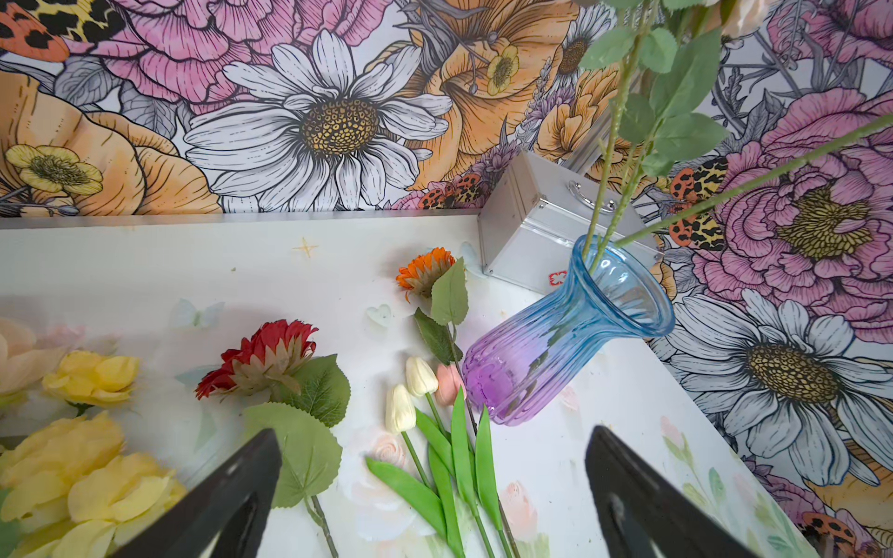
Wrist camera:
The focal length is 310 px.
Input: After applying np.flipud to the image, which would appear higher, the orange flower @ (416, 277) or the vase @ (522, 363)?
Output: The vase
Input: After a quarter turn clockwise of the image, which of the green thorny stem @ (739, 190) or the orange flower @ (416, 277) lies closer to the right edge?
Output: The green thorny stem
Input: If the image is rotated 180 degrees, which side of the green thorny stem @ (739, 190) does the orange flower @ (416, 277) end up on: right or left?
Output: Right
Input: Turn the picture upside down. Is the orange flower @ (416, 277) now to the right or left of the green thorny stem @ (739, 190)?
Output: Right
Input: If the gripper were lined up over the vase @ (522, 363) but meant to reach the red flower @ (277, 349), which way should it shift in the image, left or right?
Output: Left
Input: Camera's view: is rightward or leftward the way to push the vase @ (522, 363) so it ends up touching the red flower @ (277, 349)?
Output: Leftward
